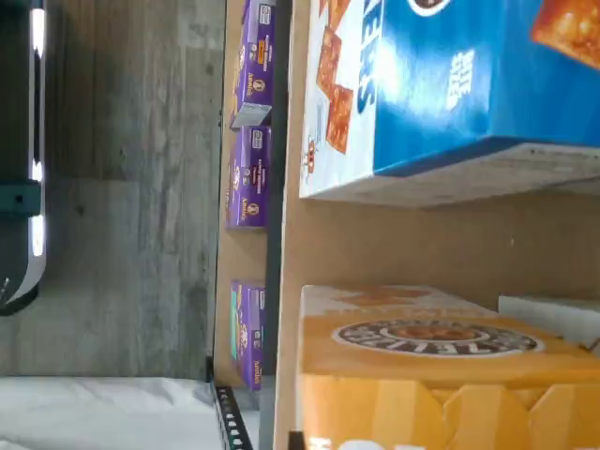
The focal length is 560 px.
Please report the distance between the lens and the tan board at (393, 244). Answer: 0.340 m
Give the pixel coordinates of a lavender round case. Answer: I can't see the lavender round case here.
Tell me how far into the scene point (40, 383) sits, measured from the camera. Answer: 0.932 m
